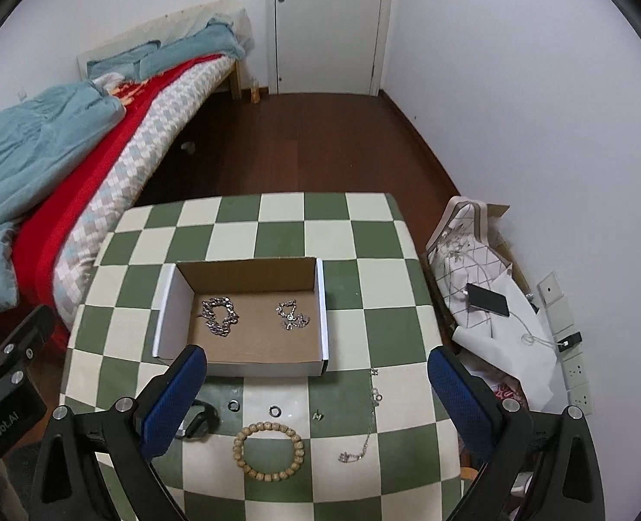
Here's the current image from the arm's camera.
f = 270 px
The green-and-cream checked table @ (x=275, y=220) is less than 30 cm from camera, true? nope
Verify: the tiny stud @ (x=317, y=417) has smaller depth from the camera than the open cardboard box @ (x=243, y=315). yep
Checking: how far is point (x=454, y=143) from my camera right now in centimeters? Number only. 107.2
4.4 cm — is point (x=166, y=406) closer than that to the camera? nope
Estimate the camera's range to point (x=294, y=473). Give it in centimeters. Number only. 21.8
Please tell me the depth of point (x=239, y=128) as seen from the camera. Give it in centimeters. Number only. 150.9
